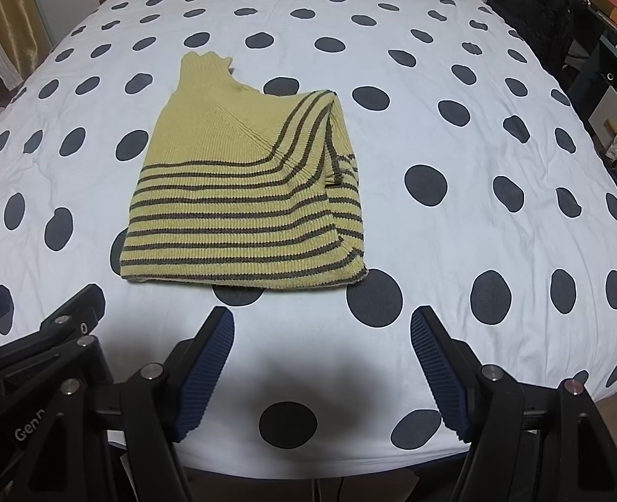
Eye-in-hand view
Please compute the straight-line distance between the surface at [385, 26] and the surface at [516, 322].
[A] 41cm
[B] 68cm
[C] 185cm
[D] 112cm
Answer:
B
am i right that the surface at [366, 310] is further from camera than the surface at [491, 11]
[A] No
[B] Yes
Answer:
A
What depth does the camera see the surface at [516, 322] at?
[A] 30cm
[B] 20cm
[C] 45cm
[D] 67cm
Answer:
A
